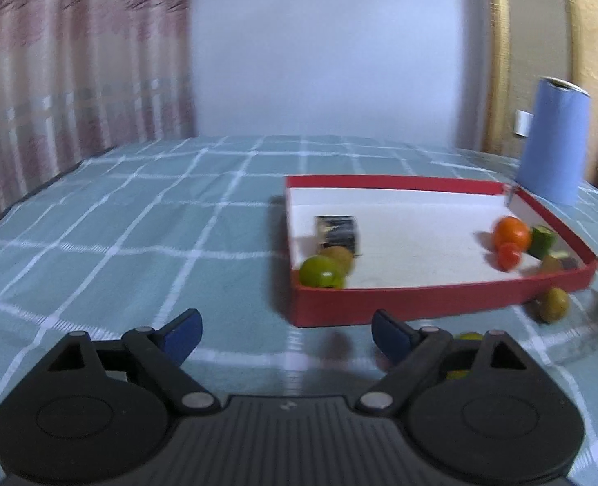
[request] Distance of pixel 525,360 from the lens? Round it.
[reply] 7 cm
[request] depth from camera for pixel 201,297
Round it.
[reply] 21 cm
[request] Which one is closer to the lens, pixel 84,55 or pixel 142,179, in this image?
[reply] Pixel 142,179
